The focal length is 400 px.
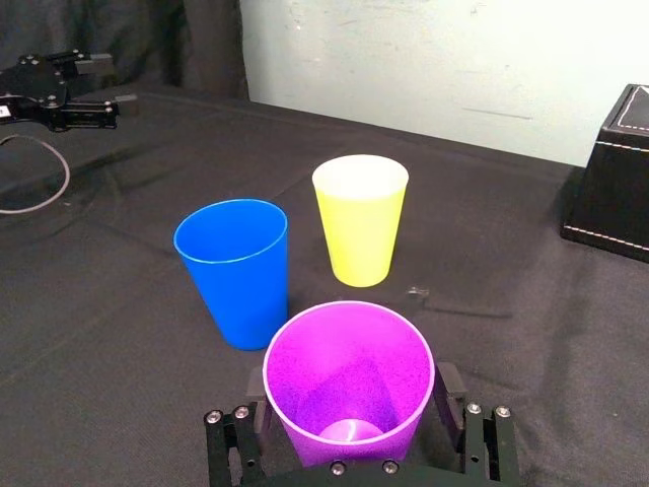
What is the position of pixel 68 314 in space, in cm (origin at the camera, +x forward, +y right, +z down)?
(29.4, -19.3, 4.8)

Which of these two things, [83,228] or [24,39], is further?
[24,39]

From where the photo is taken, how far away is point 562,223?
0.35 metres

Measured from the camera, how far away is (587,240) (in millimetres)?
322

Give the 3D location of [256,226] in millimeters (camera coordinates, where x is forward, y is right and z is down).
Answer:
(257, -47, -15)

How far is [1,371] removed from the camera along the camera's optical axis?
0.25 metres

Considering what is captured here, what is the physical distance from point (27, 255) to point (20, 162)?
24.5cm

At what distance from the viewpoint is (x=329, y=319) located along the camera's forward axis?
0.572 feet

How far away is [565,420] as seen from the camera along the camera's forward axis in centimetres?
21.0

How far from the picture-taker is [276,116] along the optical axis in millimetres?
615

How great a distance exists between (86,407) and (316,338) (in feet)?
0.51

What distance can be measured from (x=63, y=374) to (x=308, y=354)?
17.8 cm

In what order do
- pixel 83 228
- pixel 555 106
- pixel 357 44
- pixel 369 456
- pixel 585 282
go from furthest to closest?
1. pixel 357 44
2. pixel 555 106
3. pixel 83 228
4. pixel 585 282
5. pixel 369 456

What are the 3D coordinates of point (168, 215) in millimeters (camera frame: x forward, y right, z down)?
(399, -160, -34)

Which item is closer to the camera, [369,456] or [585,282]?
[369,456]

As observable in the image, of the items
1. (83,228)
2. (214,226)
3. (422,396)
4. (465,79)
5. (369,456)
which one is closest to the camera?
(369,456)

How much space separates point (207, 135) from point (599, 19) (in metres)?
0.58

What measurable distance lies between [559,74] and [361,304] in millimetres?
637

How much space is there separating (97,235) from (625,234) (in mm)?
451

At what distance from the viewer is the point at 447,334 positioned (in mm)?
260

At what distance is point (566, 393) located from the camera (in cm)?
22.2

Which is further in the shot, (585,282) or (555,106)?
(555,106)

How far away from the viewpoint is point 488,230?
1.145 feet
